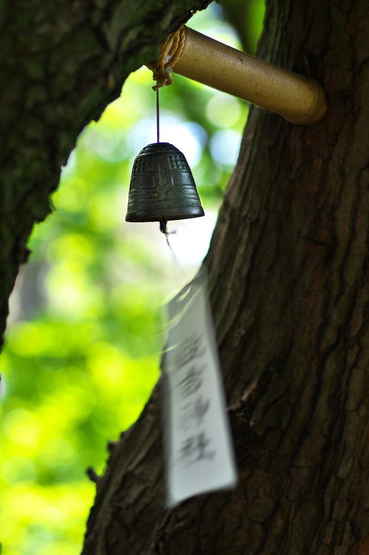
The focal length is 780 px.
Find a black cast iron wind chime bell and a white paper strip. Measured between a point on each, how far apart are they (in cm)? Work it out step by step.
Black cast iron wind chime bell: pixel (162, 185), depth ~ 66.6 cm
White paper strip: pixel (193, 400), depth ~ 61.0 cm
Difference in the image plane ~ 17.5 cm
Depth difference = 66.6 - 61.0 = 5.6 cm
Total distance = sqrt(difference in the image plane**2 + depth difference**2) = sqrt(17.5**2 + 5.6**2) = 18.4 cm
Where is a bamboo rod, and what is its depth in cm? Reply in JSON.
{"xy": [251, 78], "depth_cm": 64.6}
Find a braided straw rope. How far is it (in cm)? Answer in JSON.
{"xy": [167, 58], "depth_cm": 60.0}
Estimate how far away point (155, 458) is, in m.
0.837
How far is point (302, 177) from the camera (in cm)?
73.3
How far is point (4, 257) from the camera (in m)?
0.480
